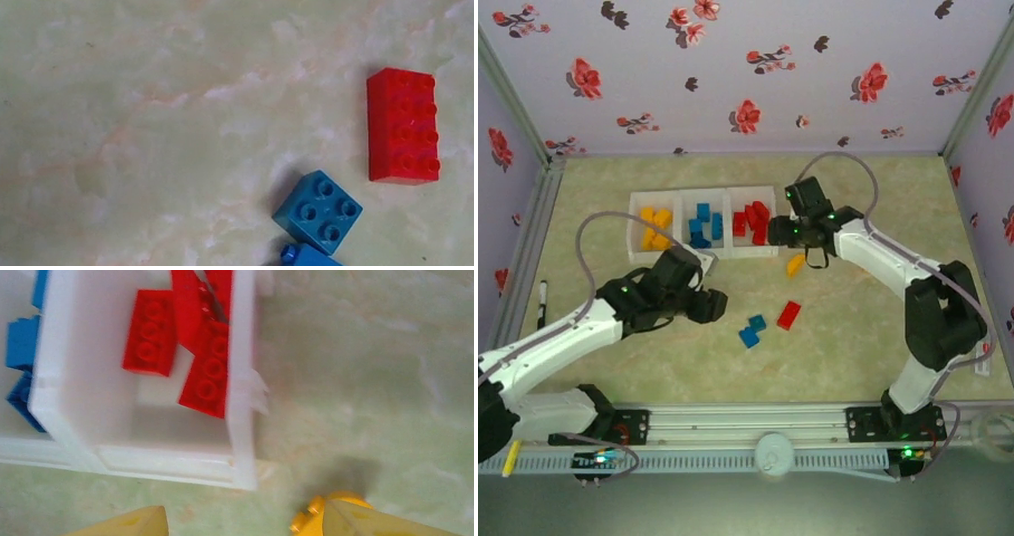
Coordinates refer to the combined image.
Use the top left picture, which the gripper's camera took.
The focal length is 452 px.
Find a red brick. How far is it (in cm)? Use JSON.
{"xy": [403, 126], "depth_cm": 24.9}
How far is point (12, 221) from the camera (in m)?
0.214
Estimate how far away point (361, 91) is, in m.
0.271
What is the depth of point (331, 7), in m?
0.278
